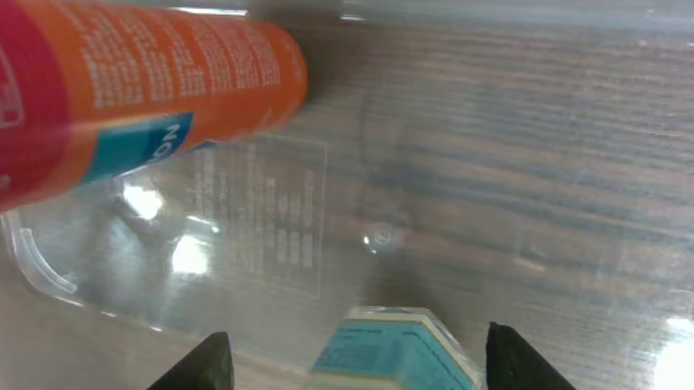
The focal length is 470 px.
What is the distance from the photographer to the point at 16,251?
18.8 cm

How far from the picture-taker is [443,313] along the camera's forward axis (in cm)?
13.4

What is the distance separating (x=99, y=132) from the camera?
60 mm

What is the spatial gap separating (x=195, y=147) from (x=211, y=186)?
58 millimetres

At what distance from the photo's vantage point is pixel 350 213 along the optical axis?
0.439ft

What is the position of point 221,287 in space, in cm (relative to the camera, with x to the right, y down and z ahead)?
(-4.2, 3.1, 15.7)

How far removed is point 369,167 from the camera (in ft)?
0.420

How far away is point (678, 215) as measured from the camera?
10.9cm

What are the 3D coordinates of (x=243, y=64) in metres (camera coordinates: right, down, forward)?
(-0.020, -0.026, 0.092)

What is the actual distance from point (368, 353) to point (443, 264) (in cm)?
3.5

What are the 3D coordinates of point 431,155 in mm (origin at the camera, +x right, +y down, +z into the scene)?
(22, -10, 122)

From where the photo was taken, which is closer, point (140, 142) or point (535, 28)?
point (140, 142)

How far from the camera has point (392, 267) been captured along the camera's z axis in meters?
0.135

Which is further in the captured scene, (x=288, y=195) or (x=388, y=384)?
(x=288, y=195)

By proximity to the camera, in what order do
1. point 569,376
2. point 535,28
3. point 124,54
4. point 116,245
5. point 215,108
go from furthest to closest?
point 116,245, point 569,376, point 535,28, point 215,108, point 124,54

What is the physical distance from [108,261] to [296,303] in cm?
7.6

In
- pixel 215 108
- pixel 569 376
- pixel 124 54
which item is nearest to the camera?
pixel 124 54

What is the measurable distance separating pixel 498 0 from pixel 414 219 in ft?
0.190

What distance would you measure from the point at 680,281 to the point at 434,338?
60mm

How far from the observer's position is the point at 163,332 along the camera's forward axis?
174 mm

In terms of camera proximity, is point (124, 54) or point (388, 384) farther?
point (388, 384)

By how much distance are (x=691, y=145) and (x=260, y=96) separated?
9.5 cm

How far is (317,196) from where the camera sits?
0.444 ft
